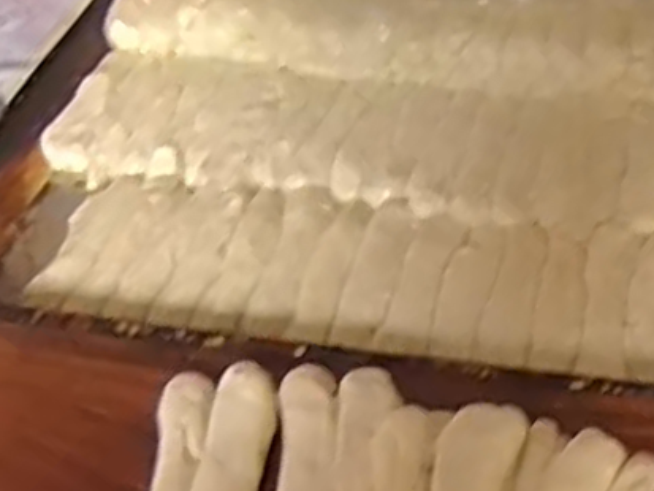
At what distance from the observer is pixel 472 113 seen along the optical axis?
2.243 feet

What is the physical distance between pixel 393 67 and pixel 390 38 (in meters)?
0.020

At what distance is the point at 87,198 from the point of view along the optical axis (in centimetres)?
69.2

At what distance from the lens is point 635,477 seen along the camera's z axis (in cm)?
41.6

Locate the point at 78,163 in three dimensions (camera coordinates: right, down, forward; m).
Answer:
(-0.163, -0.053, 0.728)

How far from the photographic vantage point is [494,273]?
57.6cm

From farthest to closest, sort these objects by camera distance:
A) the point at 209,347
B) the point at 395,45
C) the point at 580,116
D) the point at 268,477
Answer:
the point at 395,45 → the point at 580,116 → the point at 209,347 → the point at 268,477

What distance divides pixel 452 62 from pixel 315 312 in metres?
0.227

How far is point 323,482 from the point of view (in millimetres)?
449

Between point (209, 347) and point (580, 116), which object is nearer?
point (209, 347)

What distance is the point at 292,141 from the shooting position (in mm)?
691

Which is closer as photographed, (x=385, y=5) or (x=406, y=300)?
(x=406, y=300)

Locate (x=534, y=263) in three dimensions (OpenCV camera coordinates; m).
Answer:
(0.120, 0.010, 0.575)

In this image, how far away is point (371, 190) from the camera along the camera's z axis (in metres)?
0.646

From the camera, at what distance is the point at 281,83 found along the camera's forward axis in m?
0.735

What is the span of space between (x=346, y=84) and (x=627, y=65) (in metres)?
0.195

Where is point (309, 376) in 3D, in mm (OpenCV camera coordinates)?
(-8, 65, 505)

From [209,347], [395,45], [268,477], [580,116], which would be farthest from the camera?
[395,45]

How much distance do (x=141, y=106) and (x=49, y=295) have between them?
0.556 feet

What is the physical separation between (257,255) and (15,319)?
0.449ft

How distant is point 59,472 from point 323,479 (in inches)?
5.26

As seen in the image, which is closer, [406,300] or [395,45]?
[406,300]

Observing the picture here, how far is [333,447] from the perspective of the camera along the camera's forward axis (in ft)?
1.516
